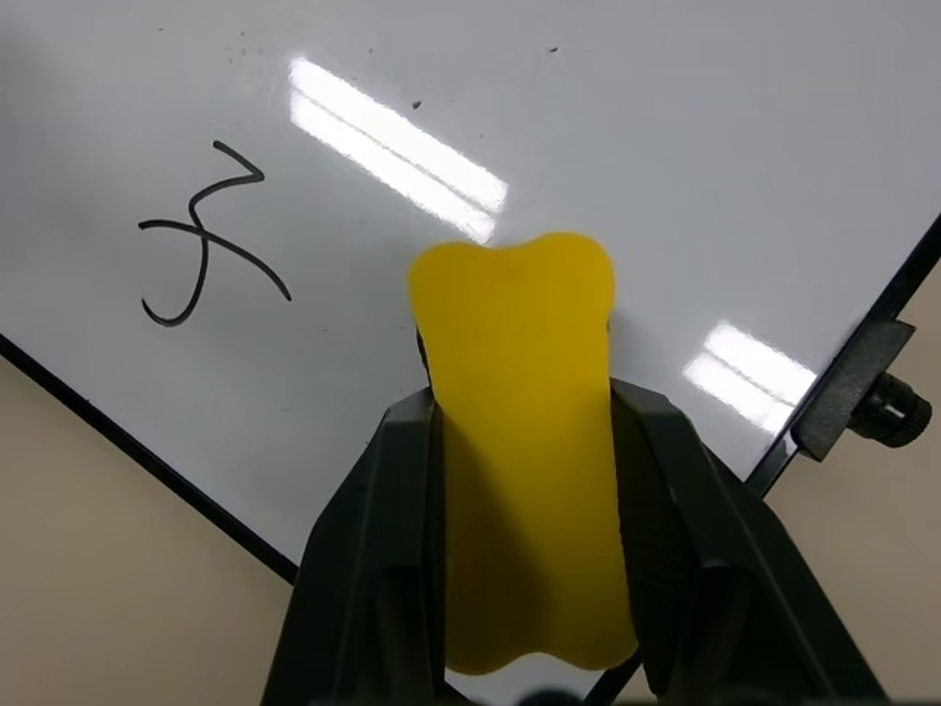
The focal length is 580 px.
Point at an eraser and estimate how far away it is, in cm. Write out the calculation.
Pixel: (515, 369)
Edge pixels: (507, 248), (547, 653)
Span in the image = sqrt((547 - 507)^2 + (653 - 248)^2) = 407 px
True span ≈ 6.4 cm
Depth = focal length * true span / span in the image = 580 * 6.4 / 407 = 9.1 cm
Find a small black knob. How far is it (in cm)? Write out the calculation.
Pixel: (890, 402)
Edge pixels: (875, 440), (911, 389)
Span in the image = sqrt((911 - 875)^2 + (440 - 389)^2) = 62 px
True span ≈ 1.3 cm
Depth = focal length * true span / span in the image = 580 * 1.3 / 62 = 12.2 cm
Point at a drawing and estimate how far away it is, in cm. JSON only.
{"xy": [208, 250], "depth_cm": 14.8}
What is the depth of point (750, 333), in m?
0.127
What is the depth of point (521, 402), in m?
0.091
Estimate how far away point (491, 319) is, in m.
0.094
